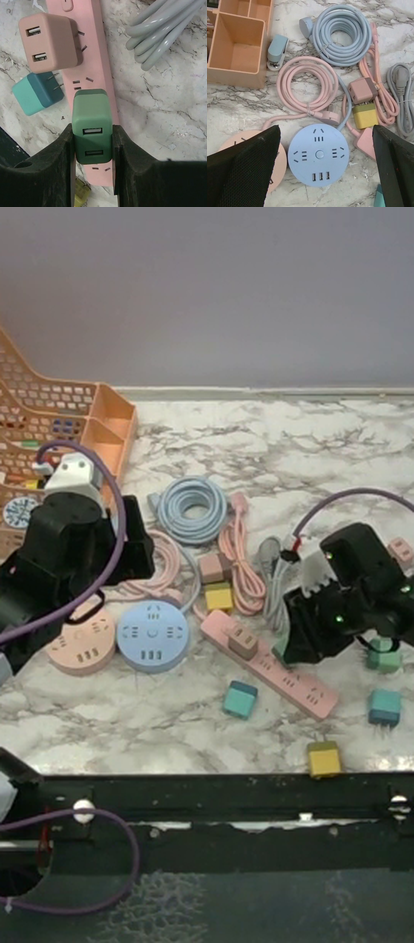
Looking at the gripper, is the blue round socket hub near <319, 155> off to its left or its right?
Left
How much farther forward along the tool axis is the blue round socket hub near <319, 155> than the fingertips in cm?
5.9cm
